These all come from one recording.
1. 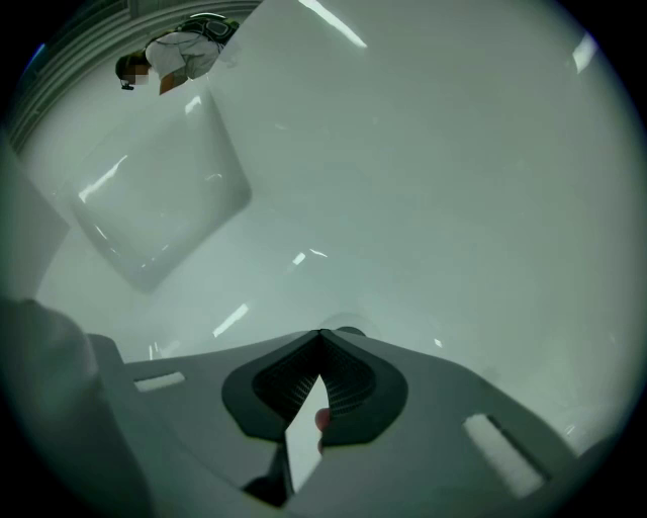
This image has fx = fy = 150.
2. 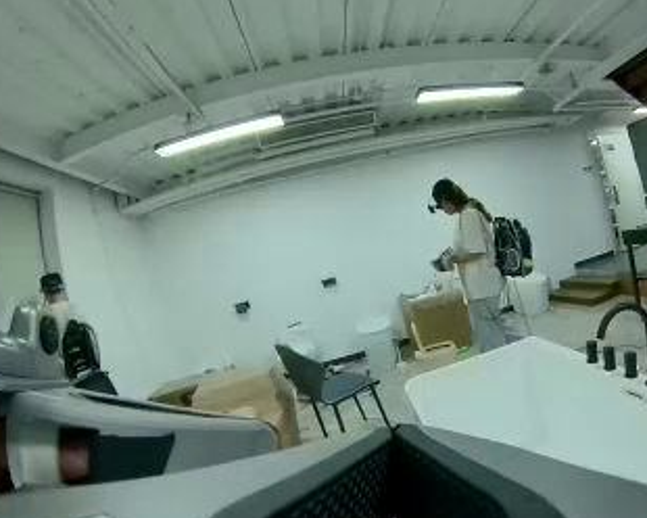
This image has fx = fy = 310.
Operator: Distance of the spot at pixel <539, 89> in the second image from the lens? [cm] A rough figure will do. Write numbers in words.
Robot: Three hundred centimetres.
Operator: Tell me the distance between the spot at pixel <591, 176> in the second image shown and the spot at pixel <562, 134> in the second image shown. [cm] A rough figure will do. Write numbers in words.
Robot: Eighty-five centimetres.
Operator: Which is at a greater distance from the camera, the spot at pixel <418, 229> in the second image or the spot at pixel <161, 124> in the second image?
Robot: The spot at pixel <418, 229> in the second image.
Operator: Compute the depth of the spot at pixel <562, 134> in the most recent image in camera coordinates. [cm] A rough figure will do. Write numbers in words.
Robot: Three hundred ninety-three centimetres.
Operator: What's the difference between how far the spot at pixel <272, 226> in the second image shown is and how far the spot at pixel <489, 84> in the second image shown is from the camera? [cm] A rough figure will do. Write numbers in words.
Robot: One hundred forty-nine centimetres.
